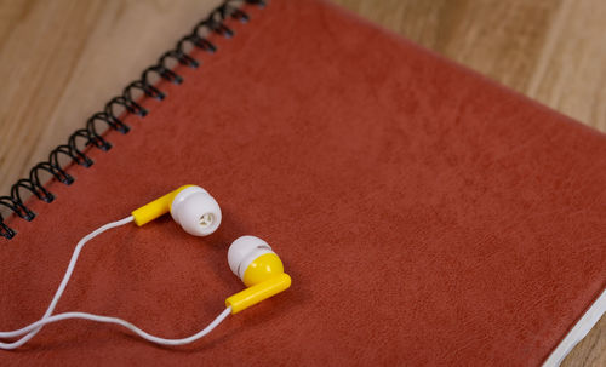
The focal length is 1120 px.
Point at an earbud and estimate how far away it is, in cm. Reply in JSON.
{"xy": [184, 210], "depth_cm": 31.9}
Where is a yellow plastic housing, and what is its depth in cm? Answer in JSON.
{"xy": [258, 292], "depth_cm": 30.9}
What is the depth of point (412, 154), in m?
0.35
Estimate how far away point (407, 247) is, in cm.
32.7
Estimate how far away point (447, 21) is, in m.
0.41
